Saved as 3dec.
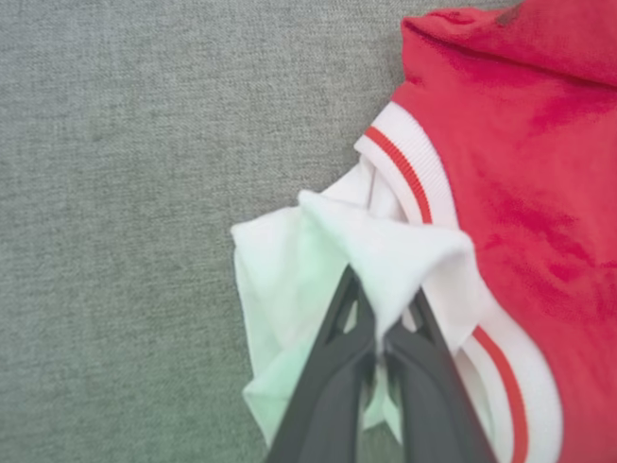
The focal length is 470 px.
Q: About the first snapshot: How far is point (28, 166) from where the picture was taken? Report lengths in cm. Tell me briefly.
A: 14.4 centimetres, roughly.
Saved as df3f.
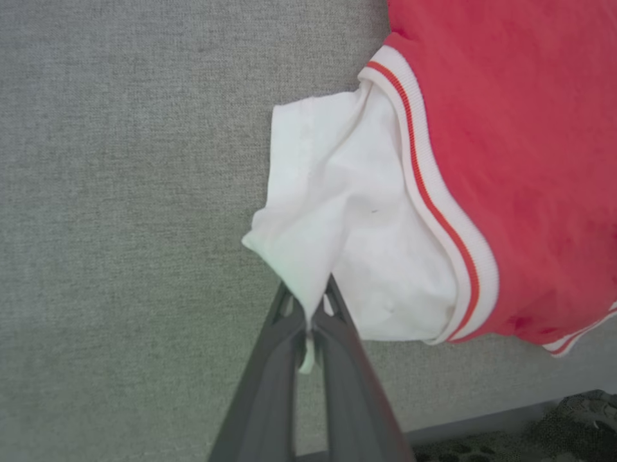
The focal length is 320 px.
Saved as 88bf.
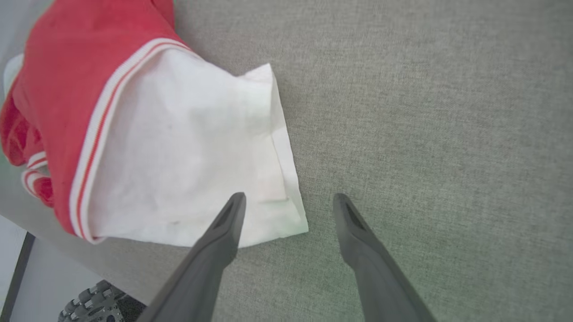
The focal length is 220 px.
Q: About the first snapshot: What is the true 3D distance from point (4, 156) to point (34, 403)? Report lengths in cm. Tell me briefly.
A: 6.9 centimetres or so.
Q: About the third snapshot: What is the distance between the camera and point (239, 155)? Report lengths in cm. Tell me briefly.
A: 13.2 centimetres.
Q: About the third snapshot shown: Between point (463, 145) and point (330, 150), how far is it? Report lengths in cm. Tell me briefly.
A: It comes to 7.2 centimetres.
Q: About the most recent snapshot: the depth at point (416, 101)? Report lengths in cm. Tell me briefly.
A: I'd say 13.1 centimetres.
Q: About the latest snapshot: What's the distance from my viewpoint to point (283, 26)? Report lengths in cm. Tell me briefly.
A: It's about 16.8 centimetres away.
